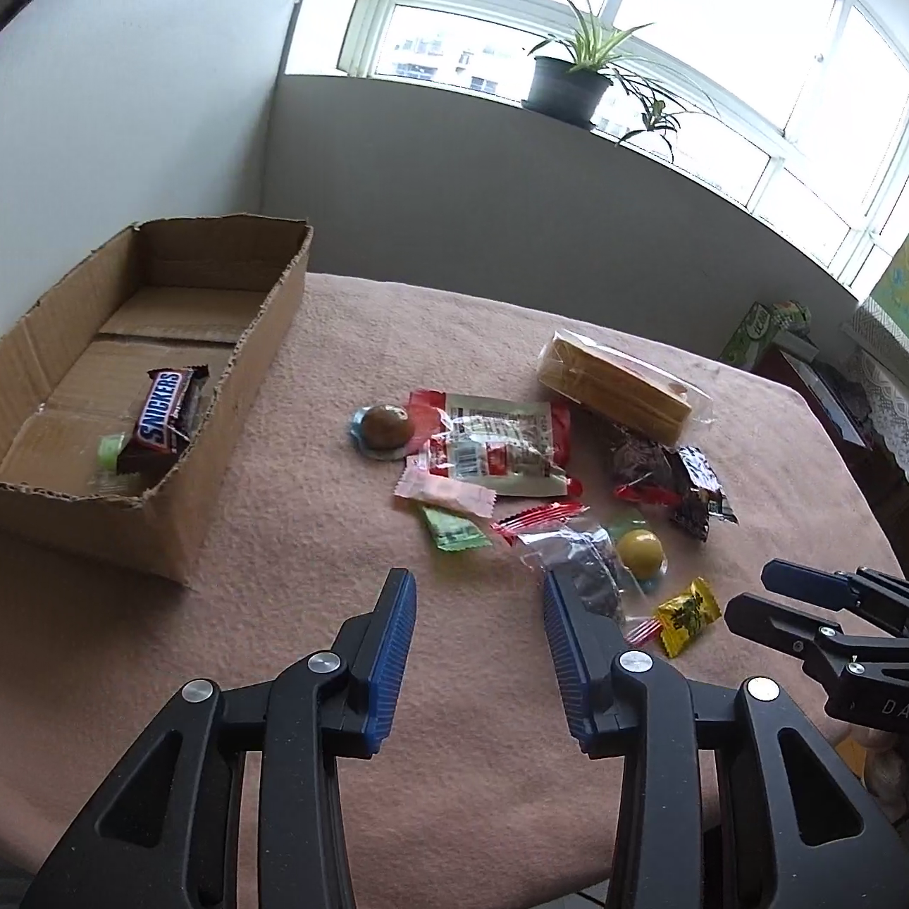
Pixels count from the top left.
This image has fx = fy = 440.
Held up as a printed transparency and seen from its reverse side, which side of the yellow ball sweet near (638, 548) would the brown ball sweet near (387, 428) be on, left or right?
right

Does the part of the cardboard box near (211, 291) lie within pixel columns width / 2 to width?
no

